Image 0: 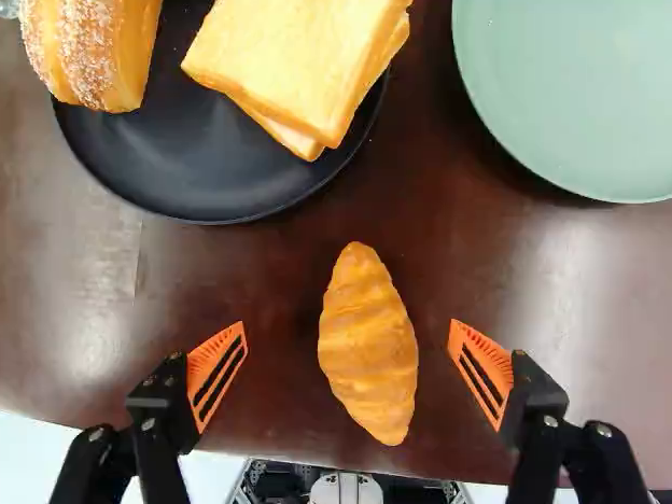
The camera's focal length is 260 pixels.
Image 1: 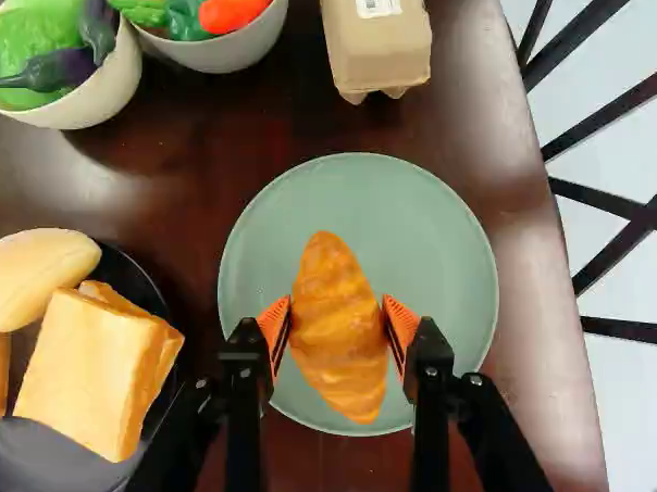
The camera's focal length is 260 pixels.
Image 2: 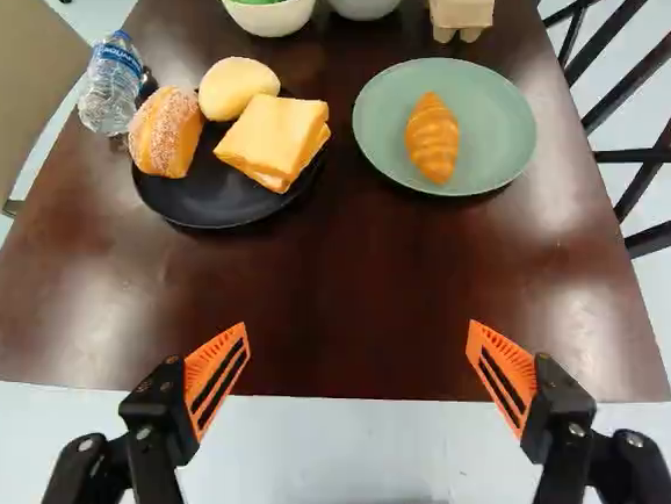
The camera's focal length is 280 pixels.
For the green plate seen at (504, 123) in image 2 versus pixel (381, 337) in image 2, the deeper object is the green plate seen at (504, 123) in image 2.
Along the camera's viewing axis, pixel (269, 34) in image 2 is 19.2 in out.
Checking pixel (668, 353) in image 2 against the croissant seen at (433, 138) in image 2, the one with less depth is the croissant seen at (433, 138) in image 2.
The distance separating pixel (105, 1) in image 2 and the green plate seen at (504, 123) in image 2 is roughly 110.1 in.
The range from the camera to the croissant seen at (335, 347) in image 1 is 6.0 in.
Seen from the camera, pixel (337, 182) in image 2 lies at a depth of 14.8 in.
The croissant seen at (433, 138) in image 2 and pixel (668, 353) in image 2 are 50.6 in apart.
